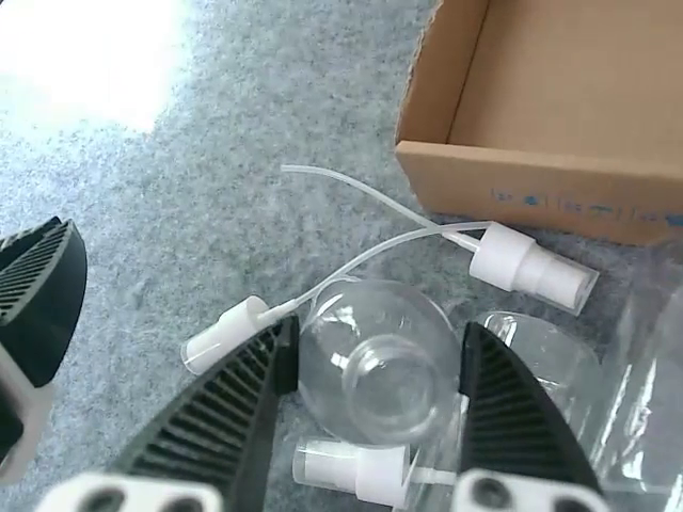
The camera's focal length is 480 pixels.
The camera is separated from the surface at (120, 432) by 23.8 centimeters.
The camera is separated from the surface at (123, 340) by 25.6 centimeters.
The camera is separated from the surface at (268, 364) by 11.3 centimeters.
The camera is separated from the surface at (358, 258) by 22.1 centimeters.
